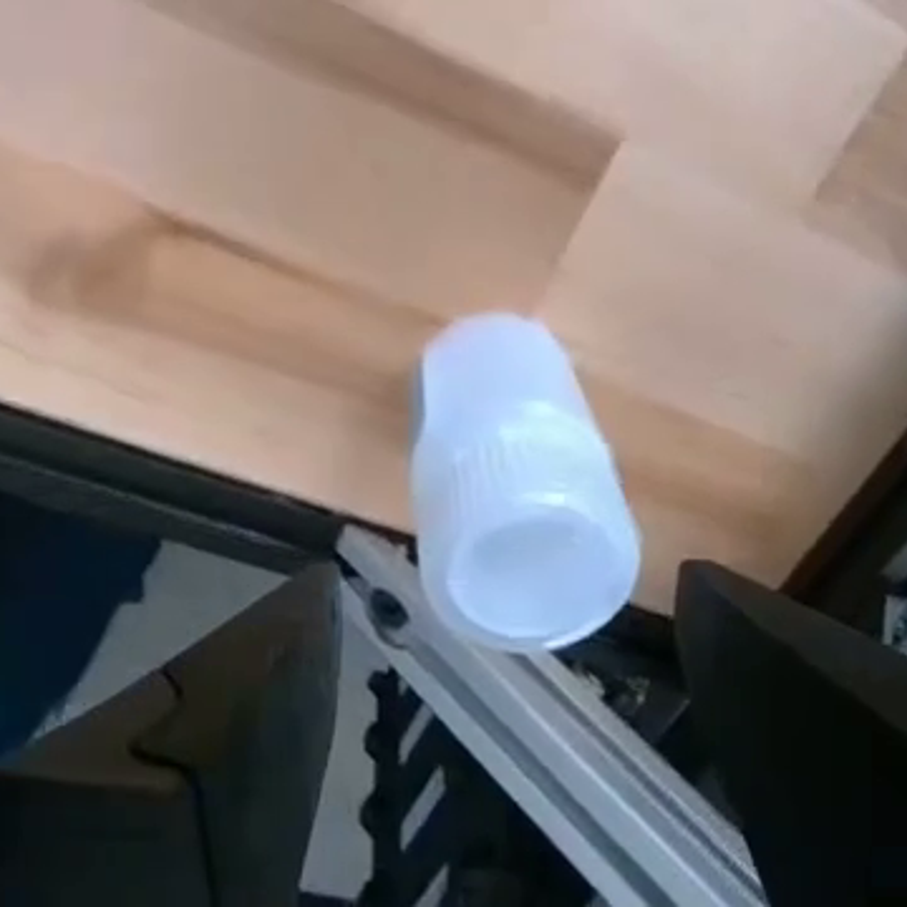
How far up or down in the gripper frame must the TCP shift to be aligned with the white bottle at 520,479?
up by 0.4 in

From this vantage point, how far off is the white bottle at 520,479?
4.7 in

